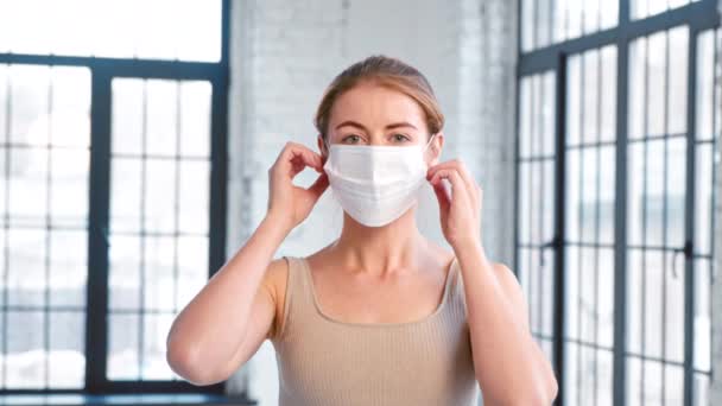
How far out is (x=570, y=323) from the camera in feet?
17.0

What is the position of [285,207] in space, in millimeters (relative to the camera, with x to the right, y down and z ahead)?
(-114, 6, 1645)

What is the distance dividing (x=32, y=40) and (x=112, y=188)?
2.94 feet

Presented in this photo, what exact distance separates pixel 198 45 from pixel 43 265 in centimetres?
148

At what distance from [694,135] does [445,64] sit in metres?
1.77

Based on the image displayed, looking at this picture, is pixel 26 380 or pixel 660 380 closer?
pixel 660 380

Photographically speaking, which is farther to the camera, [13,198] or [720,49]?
[13,198]

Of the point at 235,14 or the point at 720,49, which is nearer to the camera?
the point at 720,49

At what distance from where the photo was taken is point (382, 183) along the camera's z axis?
162cm

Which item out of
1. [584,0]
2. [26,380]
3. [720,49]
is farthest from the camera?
[26,380]

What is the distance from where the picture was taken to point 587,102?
502cm

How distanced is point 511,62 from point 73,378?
2.93m

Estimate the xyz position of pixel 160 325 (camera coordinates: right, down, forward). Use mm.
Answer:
(-1121, 689, 6086)

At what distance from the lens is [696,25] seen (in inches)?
163

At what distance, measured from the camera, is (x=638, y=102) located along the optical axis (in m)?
4.56

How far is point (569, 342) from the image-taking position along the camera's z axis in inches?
204

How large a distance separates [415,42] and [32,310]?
256 cm

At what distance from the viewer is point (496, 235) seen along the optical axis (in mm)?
5641

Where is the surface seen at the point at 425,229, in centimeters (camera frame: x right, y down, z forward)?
(34, 14, 564)

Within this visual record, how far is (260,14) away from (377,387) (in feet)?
14.5

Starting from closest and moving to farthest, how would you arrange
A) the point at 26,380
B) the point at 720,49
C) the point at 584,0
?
the point at 720,49
the point at 584,0
the point at 26,380

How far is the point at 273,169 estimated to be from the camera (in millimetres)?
1647

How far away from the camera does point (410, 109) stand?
1.56 metres
